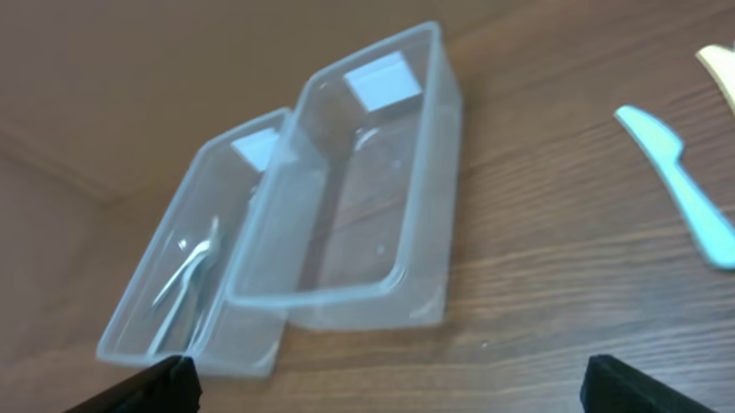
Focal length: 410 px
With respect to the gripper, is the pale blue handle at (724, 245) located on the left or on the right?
right
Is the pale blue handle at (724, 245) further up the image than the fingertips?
yes
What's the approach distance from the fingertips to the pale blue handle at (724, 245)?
around 16.2 centimeters
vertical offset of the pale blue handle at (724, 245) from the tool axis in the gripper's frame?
5.1 centimeters down
